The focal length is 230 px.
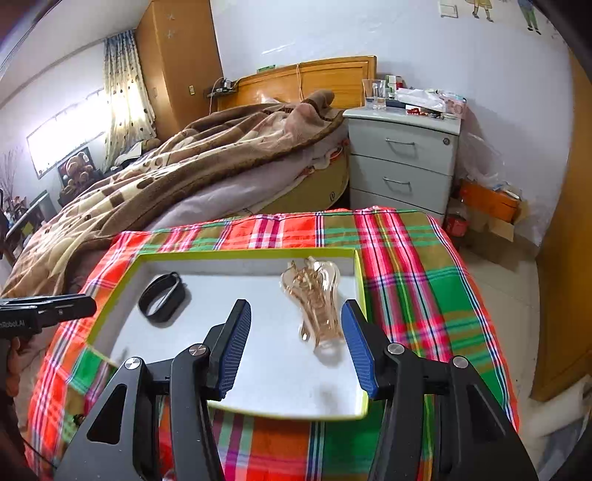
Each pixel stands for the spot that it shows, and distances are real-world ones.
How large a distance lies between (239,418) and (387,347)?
5.27 inches

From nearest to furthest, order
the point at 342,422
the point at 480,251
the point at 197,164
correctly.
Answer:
1. the point at 342,422
2. the point at 197,164
3. the point at 480,251

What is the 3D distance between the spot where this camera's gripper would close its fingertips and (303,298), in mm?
39

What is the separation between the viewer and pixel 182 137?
1.112 metres

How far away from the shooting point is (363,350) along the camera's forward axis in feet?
0.260

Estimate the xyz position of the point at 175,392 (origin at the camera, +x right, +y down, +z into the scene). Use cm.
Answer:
(-3.6, 4.4, 5.2)

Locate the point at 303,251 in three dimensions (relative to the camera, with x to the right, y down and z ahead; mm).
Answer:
(9, 3, 222)

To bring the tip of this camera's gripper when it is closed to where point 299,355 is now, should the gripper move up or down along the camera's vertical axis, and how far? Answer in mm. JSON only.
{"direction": "down", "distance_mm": 50}

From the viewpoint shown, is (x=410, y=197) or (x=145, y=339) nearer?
(x=145, y=339)

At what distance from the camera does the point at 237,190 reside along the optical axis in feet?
1.825

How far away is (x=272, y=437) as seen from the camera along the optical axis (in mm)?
122

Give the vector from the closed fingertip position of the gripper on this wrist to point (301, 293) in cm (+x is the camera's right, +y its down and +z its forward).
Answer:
(0.4, -0.2, 4.0)

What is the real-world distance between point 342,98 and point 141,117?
2.128 m

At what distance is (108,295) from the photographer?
0.833ft

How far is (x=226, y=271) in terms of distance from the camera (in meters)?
0.251

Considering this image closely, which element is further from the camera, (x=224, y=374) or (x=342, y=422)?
(x=342, y=422)

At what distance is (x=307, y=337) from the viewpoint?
181mm

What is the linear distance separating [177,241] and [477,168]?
1.048 m

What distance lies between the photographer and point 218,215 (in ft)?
1.835

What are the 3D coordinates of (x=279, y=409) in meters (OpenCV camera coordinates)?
(-0.011, 0.119, 0.138)

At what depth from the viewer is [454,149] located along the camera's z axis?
515 mm

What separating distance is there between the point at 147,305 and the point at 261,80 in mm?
1631

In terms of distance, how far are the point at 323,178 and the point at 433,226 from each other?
0.560 meters

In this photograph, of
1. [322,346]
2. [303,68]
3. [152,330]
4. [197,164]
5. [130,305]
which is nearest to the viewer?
[322,346]

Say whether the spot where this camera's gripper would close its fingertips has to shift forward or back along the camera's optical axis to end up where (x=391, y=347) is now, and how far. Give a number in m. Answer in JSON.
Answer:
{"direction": "back", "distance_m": 0.055}

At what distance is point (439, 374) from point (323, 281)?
0.391 feet

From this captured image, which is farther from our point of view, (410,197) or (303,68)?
(303,68)
